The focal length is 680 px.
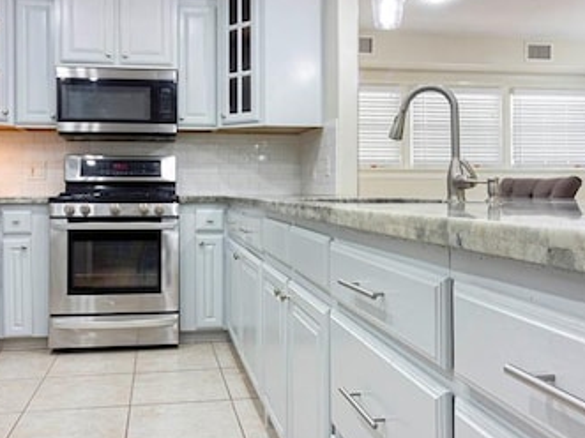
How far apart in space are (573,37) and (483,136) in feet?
4.12

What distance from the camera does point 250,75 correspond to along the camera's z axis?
442cm

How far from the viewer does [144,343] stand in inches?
166

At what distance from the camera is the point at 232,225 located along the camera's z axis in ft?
12.7

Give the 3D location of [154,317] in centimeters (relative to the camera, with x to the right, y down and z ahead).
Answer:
(-83, 60, 420)

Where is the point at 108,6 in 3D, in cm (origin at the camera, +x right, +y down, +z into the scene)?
(-114, -133, 441)

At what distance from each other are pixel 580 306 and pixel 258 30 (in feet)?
13.0

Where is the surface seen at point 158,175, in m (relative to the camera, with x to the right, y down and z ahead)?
(-0.89, -0.29, 4.64)

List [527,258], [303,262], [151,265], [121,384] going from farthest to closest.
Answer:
[151,265], [121,384], [303,262], [527,258]

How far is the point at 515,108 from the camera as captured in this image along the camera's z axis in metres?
6.84

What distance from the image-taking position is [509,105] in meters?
6.82

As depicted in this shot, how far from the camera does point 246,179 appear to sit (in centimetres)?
503

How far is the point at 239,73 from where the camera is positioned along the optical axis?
4.48 meters

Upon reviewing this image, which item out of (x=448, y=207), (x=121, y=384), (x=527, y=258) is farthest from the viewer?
(x=121, y=384)

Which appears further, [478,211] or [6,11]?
[6,11]

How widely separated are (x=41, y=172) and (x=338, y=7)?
7.67ft

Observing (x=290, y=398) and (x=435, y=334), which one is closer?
(x=435, y=334)

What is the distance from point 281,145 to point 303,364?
3368mm

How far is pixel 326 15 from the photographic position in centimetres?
429

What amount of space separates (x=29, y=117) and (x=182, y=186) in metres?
1.10

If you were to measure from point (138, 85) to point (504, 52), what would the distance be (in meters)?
3.76

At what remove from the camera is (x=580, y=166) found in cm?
698

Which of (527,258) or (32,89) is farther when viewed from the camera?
(32,89)
